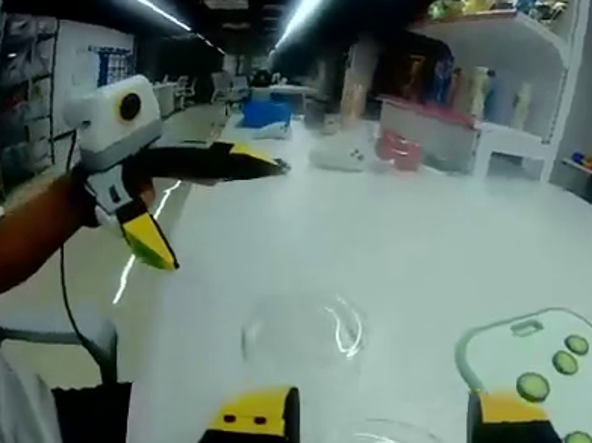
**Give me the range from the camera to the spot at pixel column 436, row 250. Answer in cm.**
41.4 centimetres.

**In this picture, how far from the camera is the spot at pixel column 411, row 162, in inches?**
29.7 inches.

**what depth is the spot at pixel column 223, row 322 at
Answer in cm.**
28.4 centimetres.

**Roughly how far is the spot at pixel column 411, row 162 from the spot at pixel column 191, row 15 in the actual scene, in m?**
6.826 metres.

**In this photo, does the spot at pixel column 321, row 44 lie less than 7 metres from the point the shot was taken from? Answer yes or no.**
Yes.

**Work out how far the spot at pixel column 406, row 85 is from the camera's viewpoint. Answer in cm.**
123.9 centimetres.

